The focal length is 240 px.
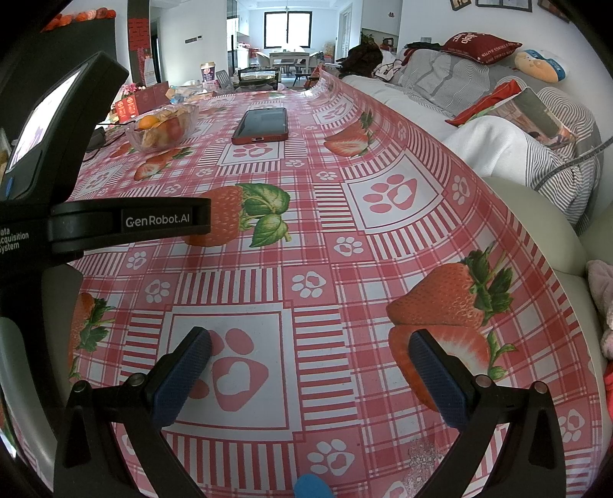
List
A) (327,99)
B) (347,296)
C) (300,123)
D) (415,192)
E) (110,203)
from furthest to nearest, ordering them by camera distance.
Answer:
(327,99)
(300,123)
(415,192)
(347,296)
(110,203)

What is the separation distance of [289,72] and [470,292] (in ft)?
19.770

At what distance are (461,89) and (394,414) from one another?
6.122 ft

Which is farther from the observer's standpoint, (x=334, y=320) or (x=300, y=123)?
(x=300, y=123)

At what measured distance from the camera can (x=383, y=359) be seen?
107mm

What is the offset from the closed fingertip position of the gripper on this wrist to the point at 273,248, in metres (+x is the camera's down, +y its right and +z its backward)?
(-0.045, -0.025, -0.026)

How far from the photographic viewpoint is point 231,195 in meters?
0.194

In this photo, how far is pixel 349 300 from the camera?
0.426ft

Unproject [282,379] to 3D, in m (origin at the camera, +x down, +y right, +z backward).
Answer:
(0.056, -0.012, -0.101)

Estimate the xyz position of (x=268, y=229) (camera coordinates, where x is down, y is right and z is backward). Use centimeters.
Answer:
(-2.3, -2.9, -16.7)

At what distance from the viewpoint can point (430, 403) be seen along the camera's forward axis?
8.9 cm

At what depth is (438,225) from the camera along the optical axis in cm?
14.1

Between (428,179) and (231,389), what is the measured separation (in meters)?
0.186

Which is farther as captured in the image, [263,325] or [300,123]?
[300,123]

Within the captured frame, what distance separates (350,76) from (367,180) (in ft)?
8.144

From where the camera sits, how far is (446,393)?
0.215 ft

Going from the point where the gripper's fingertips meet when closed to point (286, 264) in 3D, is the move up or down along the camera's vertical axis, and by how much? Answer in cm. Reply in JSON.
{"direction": "up", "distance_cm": 3.4}

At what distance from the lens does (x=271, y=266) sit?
0.145 meters

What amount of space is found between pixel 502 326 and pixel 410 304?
56 mm

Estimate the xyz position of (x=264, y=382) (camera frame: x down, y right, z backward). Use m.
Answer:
(0.057, -0.021, -0.100)

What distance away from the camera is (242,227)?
0.168 m

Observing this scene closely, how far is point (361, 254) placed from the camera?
0.495ft

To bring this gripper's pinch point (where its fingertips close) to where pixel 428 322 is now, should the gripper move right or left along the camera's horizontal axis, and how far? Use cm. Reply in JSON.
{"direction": "right", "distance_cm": 6.4}

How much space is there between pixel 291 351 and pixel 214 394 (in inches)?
1.75

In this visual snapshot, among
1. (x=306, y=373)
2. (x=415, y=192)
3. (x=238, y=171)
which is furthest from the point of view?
(x=238, y=171)

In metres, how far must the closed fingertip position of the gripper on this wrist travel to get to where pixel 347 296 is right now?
0.027

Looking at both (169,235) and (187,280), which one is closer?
(169,235)
